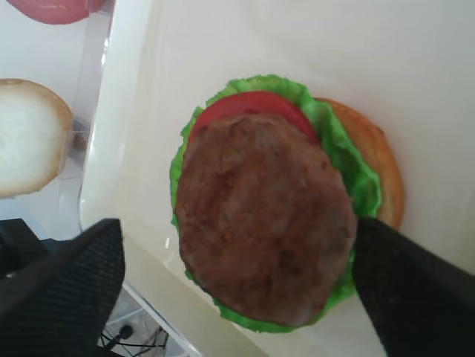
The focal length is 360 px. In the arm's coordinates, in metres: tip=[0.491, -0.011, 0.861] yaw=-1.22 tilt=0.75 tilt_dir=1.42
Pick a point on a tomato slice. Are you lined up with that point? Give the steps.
Tomato slice: at (252, 108)
Spot straight below the gripper: (239, 240)
Error right in the picture ≈ -0.022 m (measured parallel to the ground, though from here the point appears right of the landing spot)
Error up in the picture ≈ 0.050 m
Picture right, in the arm's axes = (cos(yaw), sin(yaw)) = (cos(-1.22), sin(-1.22)) = (0.344, -0.939)
Picture up, in the arm's axes = (-sin(yaw), cos(yaw)) = (0.939, 0.344)
Move = error right * picture right + error up * picture up = -0.022 * (0.344, -0.939) + 0.050 * (0.939, 0.344) = (0.039, 0.038) m
New position = tip + move = (0.491, -0.011) + (0.039, 0.038) = (0.530, 0.027) m
Length of the move = sqrt(0.039^2 + 0.038^2) = 0.054 m
Lined up (within 0.02 m)? 0.054 >= 0.02, so no
